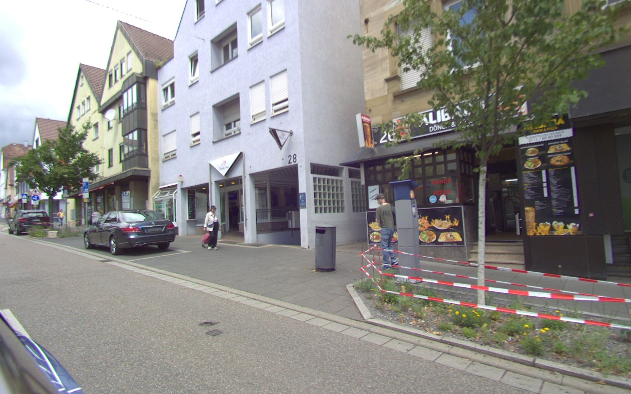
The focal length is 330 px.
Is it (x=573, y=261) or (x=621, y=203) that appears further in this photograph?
(x=573, y=261)

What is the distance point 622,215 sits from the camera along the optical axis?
608 cm

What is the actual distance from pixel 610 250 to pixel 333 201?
7.78 metres

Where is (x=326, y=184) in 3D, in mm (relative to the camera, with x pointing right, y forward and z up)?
(387, 11944, 427)

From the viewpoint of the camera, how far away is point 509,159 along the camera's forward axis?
11.6 meters

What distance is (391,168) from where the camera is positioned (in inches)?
403

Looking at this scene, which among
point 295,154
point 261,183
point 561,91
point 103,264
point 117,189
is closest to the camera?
point 561,91

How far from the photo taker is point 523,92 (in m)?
3.68

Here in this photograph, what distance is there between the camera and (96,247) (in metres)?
13.3

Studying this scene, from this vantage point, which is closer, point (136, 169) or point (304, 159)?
point (304, 159)

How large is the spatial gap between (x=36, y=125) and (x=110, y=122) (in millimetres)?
30509

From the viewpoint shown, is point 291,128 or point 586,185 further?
point 291,128

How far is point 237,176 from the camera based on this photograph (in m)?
13.7

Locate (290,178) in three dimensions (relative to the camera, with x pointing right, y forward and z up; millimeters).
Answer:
(-1333, 17349, 943)

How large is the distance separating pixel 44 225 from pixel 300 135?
1684 cm

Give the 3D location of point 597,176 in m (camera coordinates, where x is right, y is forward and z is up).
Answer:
(5.26, 6.29, 0.37)

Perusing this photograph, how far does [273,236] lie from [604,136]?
10973 millimetres

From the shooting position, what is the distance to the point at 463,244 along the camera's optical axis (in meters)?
7.80

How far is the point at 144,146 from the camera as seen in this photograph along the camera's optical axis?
65.0 ft

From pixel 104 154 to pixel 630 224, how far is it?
29166mm

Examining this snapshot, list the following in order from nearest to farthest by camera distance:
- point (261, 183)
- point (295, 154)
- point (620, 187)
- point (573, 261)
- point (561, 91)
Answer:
1. point (561, 91)
2. point (620, 187)
3. point (573, 261)
4. point (295, 154)
5. point (261, 183)

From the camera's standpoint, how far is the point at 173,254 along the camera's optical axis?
11.2 m

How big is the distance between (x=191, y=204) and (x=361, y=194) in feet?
29.8
